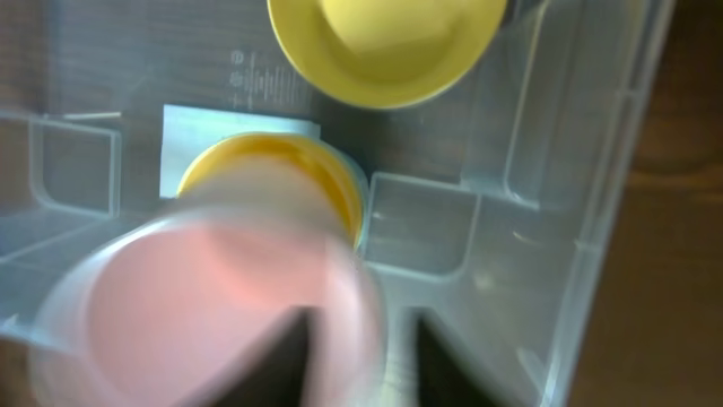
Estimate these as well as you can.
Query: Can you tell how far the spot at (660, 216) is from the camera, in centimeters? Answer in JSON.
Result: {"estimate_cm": 24.0}
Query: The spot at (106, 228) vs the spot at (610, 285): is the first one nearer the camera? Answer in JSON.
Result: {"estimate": false}
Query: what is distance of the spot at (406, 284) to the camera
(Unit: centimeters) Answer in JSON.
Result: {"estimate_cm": 27.3}
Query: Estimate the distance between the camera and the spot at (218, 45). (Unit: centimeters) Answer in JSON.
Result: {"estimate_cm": 26.5}
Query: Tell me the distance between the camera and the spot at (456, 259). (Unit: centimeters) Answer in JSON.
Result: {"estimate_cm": 26.4}
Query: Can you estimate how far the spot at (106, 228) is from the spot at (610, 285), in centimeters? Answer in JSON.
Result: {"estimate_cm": 39.0}
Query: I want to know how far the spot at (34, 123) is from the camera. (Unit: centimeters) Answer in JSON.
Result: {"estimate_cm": 29.9}
